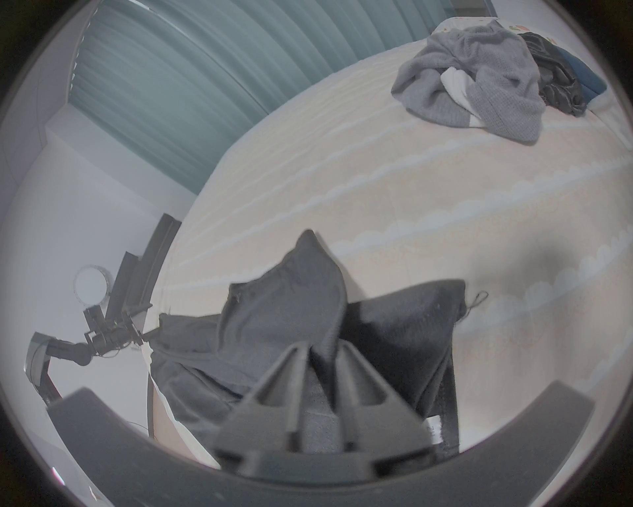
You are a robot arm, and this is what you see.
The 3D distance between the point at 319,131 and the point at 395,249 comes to 29.8 centimeters.
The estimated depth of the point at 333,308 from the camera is 13.0 centimeters.
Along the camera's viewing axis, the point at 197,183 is 193.3 centimeters out.
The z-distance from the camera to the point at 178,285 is 41.0 centimeters.
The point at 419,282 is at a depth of 10.6 centimeters.
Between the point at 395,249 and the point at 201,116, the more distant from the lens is the point at 201,116.
